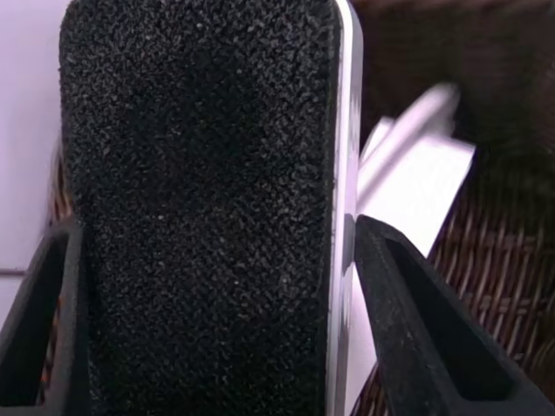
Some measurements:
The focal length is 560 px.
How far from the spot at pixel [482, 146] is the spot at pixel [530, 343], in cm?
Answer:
7.2 cm
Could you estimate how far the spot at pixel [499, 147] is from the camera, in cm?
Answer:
20.7 cm
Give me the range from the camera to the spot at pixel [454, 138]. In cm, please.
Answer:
20.2 cm
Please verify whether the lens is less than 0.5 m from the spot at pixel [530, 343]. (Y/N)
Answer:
Y
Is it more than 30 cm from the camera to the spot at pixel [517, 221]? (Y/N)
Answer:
N
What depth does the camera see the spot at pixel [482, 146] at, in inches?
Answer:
8.2 in
